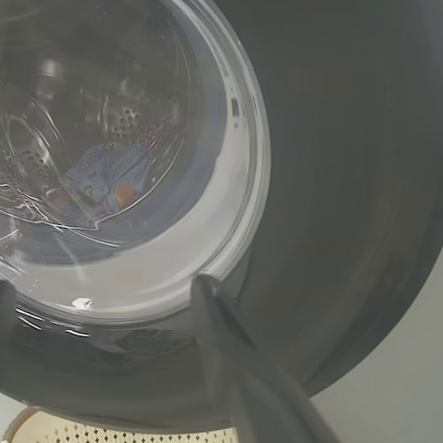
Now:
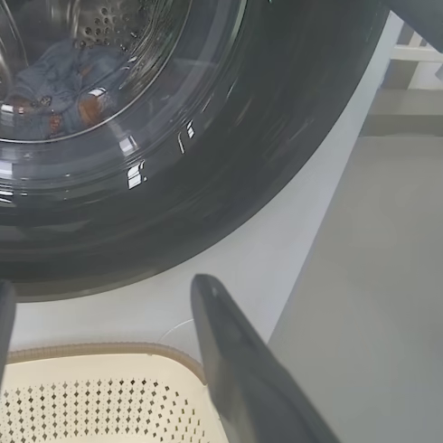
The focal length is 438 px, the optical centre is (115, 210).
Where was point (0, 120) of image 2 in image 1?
[52, 209]
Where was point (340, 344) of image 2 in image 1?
[370, 370]
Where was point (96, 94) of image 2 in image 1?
[126, 181]
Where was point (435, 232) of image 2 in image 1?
out of view
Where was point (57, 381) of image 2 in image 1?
hidden
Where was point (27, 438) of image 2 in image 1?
out of view
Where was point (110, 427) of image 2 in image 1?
out of view
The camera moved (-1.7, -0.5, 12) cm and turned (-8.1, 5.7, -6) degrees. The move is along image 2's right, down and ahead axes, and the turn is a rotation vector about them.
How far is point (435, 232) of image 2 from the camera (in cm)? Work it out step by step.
Same point in image 1: out of view, so can't triangulate
Depth by eye: about 88.4 cm
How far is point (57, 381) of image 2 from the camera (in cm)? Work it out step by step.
Same point in image 1: hidden, so can't triangulate
Depth by eye: about 44.0 cm
